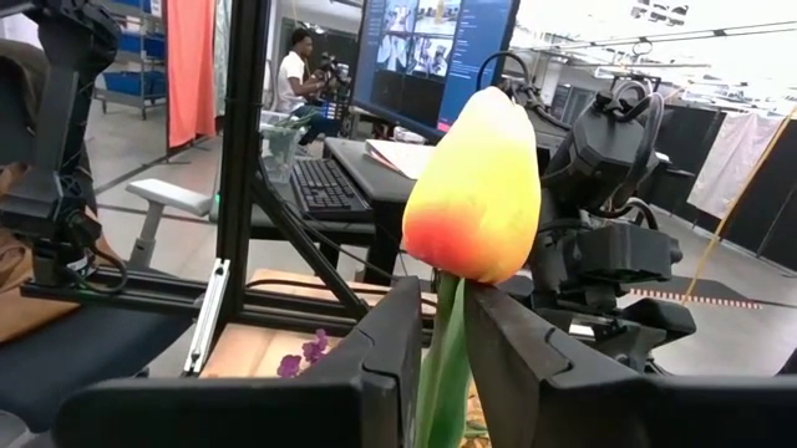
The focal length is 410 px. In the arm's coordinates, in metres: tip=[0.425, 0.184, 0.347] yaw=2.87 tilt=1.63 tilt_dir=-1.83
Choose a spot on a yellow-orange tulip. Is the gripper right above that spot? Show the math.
Yellow-orange tulip: pixel (471, 213)
Spot straight below the gripper: (441, 296)
Error right in the picture ≈ 0.002 m
Error up in the picture ≈ -0.004 m
Picture right, in the arm's axes = (cos(yaw), sin(yaw)) = (cos(2.87), sin(2.87)) = (-0.963, 0.268)
Picture up, in the arm's axes = (-sin(yaw), cos(yaw)) = (-0.268, -0.963)
Move = error right · picture right + error up · picture up = 0.002 · (-0.963, 0.268) + (-0.004) · (-0.268, -0.963) = (-0.001, 0.004) m
Goal = tip + move = (0.425, 0.184) + (-0.001, 0.004) = (0.424, 0.188) m
Distance to move = √((-0.001)² + 0.004²) = 0.004 m
Lined up (within 0.02 m)? 0.004 < 0.02, so yes
